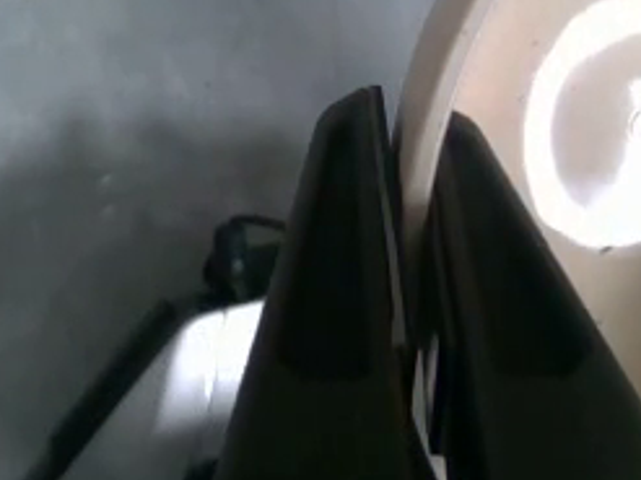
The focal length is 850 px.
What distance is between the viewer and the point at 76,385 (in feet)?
2.522

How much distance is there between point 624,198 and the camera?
166 mm

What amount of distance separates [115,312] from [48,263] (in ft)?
0.247

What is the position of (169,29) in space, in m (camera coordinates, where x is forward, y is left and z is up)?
(0.739, 0.134, 0.187)

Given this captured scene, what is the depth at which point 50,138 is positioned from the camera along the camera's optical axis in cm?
71.8

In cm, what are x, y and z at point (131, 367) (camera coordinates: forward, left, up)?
(56.0, 12.3, -8.1)

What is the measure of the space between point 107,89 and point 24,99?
6.9cm

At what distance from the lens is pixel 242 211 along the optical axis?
79.1cm

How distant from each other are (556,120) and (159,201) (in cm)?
63.5

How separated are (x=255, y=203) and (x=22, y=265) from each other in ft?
0.695

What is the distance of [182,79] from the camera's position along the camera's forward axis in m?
0.750

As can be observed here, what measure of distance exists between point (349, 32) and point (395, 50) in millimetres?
53

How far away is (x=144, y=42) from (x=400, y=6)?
25.4cm

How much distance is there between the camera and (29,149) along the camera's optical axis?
71.3 centimetres

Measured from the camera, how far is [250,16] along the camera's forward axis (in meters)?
0.763

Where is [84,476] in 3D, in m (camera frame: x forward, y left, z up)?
(0.550, 0.149, -0.147)

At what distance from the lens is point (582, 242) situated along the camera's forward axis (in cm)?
16.7

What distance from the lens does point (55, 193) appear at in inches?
28.66
